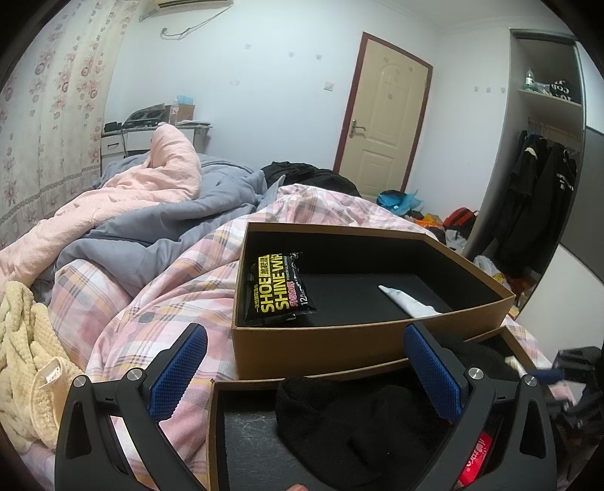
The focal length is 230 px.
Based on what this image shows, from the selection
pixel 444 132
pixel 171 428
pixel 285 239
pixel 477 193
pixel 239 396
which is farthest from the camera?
pixel 444 132

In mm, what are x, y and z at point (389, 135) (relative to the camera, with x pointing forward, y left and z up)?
(1843, -780, 1102)

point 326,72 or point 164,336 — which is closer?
point 164,336

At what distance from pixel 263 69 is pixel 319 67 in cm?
44.8

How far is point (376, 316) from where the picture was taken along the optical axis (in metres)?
0.26

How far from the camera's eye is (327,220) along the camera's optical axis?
1.511ft

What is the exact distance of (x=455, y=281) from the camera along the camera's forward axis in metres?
0.27

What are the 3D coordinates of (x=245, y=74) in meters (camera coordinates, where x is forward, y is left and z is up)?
(1.348, 0.458, 1.397)

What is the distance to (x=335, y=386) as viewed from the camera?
5.09 inches

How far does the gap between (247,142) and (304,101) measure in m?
0.57

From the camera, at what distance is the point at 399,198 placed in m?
1.94

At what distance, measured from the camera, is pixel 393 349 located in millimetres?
145

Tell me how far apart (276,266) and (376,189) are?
6.855 ft

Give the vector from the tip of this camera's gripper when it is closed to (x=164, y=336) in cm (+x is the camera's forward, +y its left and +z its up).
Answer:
(1.6, 10.8, -2.8)

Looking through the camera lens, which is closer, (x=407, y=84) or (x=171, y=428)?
(x=171, y=428)

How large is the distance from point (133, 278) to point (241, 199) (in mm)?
282

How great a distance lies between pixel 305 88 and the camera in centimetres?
151.2

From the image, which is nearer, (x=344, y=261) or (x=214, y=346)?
(x=214, y=346)

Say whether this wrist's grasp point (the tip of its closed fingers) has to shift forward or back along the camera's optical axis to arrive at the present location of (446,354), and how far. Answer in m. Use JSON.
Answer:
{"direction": "back", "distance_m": 0.057}

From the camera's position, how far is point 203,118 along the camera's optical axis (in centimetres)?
145.8

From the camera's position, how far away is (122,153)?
44.16 inches

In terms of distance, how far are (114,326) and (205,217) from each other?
0.24 m

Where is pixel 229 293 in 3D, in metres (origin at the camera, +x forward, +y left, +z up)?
(0.244, 0.083, -0.042)

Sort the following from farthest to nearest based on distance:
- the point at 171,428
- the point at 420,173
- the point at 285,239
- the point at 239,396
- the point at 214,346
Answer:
the point at 420,173 → the point at 285,239 → the point at 214,346 → the point at 239,396 → the point at 171,428

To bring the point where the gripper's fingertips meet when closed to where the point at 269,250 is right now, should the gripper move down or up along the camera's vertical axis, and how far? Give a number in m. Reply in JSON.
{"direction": "up", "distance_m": 0.040}

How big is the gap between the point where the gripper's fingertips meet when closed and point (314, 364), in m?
0.04

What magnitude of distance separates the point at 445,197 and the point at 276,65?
1743 mm
